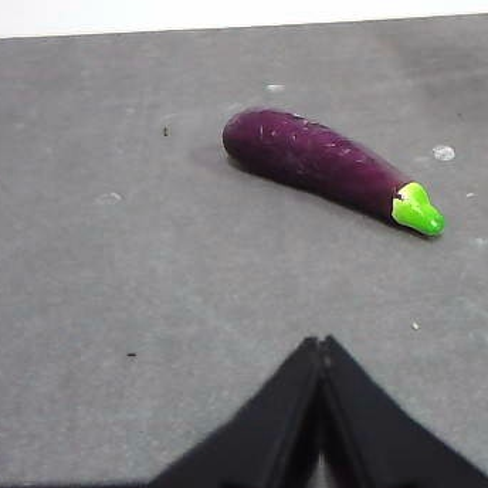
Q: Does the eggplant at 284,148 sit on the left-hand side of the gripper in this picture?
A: Yep.
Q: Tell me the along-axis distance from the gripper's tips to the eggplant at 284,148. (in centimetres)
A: 28.8
